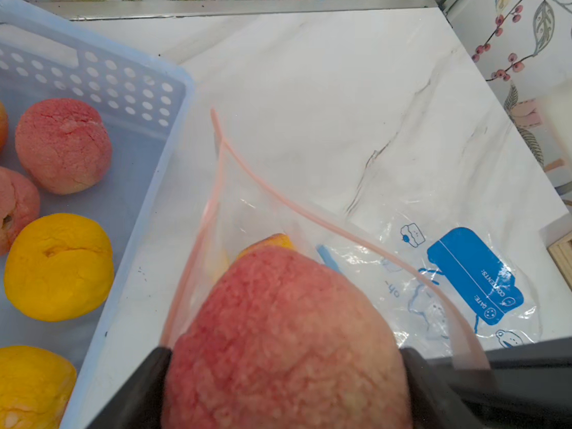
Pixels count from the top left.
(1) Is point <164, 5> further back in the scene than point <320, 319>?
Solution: Yep
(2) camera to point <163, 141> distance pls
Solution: 32.2 cm
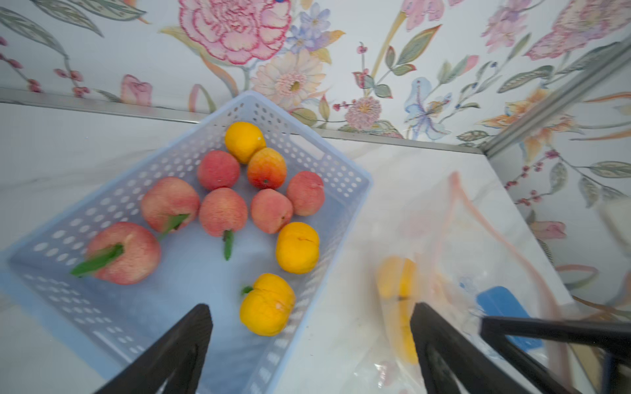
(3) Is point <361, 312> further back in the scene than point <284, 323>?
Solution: Yep
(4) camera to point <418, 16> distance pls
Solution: 37.4 cm
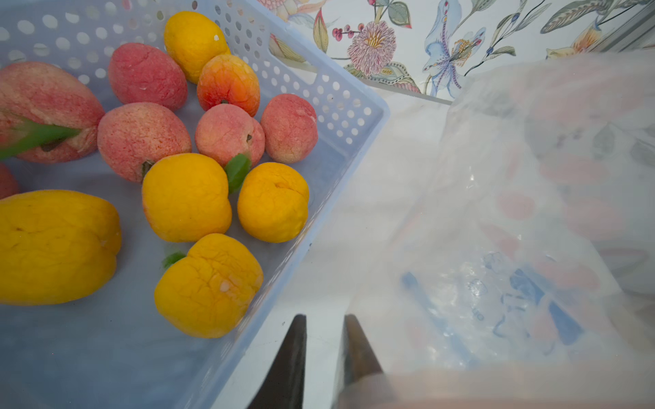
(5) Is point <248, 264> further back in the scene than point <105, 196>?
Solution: Nope
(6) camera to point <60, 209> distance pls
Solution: 13.0 cm
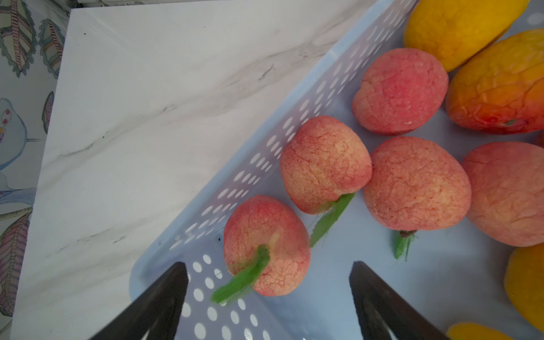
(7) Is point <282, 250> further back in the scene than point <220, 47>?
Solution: Nope
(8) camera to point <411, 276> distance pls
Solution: 15.5 cm
